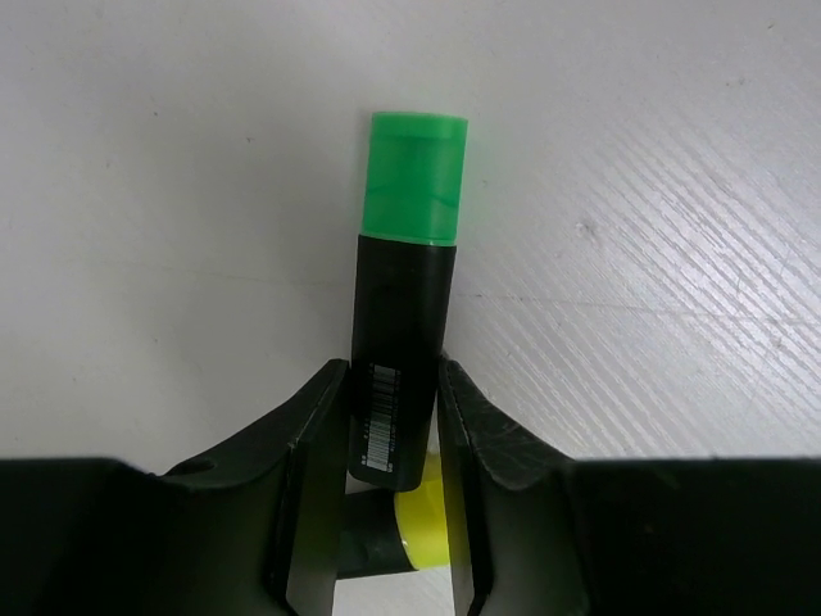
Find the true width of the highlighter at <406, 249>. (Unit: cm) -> 2.4
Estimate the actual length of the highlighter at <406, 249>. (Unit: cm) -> 10.3
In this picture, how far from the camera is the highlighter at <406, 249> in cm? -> 12.6
